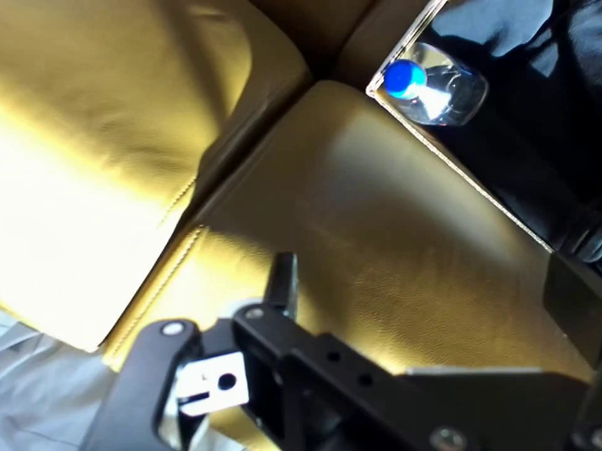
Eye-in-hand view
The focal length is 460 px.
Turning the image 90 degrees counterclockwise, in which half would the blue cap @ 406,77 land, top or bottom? top
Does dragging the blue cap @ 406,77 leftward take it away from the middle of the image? no
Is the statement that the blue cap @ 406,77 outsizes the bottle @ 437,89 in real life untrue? yes
